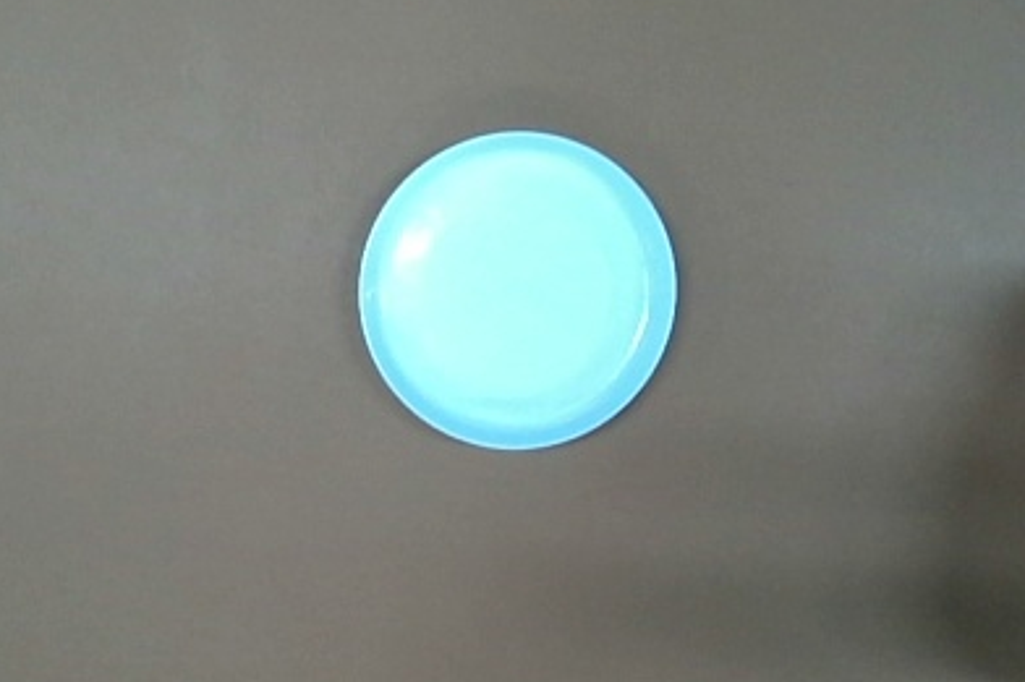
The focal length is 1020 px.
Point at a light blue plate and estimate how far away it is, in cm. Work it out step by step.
Pixel: (516, 293)
Edge pixels: (517, 131), (517, 448)
Size in the image = 448 − 131 = 317 px
True size ≈ 18.6 cm
Distance from the camera = focal length × true size ÷ size in the image = 1020 × 18.6 ÷ 317 = 59.8 cm
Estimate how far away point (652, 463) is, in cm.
62.0
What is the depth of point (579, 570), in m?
0.631
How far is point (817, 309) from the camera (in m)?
0.601
